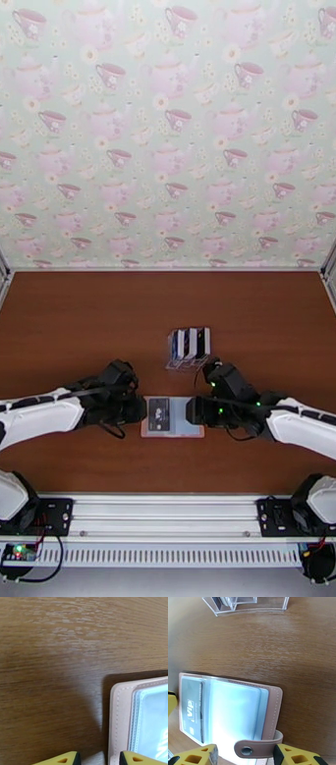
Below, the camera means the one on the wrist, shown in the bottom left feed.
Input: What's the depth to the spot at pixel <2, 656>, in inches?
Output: Approximately 2.7 inches.
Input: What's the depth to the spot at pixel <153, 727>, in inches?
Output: Approximately 4.0 inches.
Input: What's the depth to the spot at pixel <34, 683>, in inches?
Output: Approximately 3.0 inches.
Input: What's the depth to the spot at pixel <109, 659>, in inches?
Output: Approximately 3.4 inches.
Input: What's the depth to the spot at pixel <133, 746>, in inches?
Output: Approximately 3.8 inches.
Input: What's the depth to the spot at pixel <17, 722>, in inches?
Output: Approximately 3.0 inches.
